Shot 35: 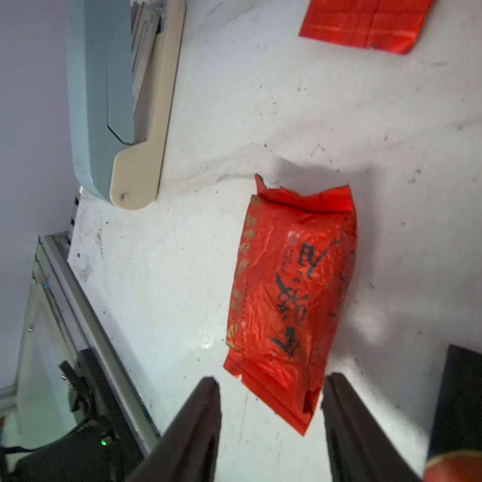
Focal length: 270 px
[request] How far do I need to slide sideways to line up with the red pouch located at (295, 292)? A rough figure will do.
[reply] right 10 millimetres
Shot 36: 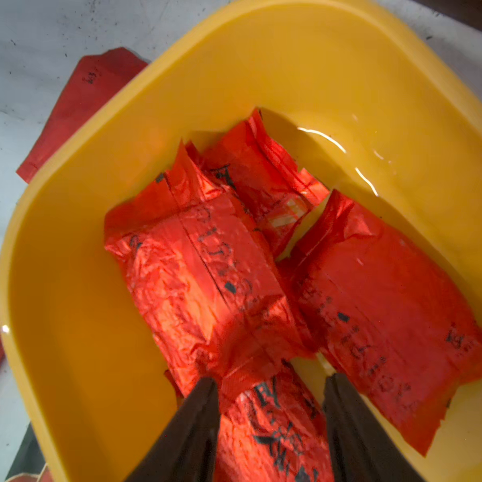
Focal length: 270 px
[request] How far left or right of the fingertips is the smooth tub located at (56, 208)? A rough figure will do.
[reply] left 85 millimetres
